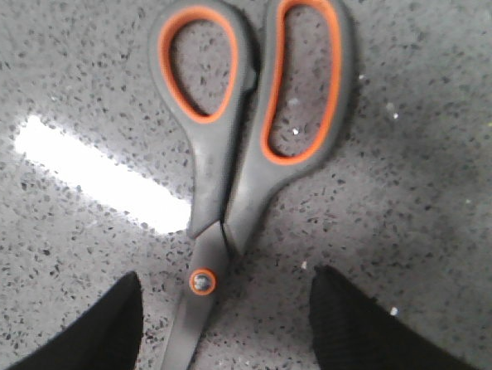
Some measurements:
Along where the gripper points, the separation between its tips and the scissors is 4.9 centimetres.
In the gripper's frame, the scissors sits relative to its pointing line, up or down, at 1.2 centimetres up.
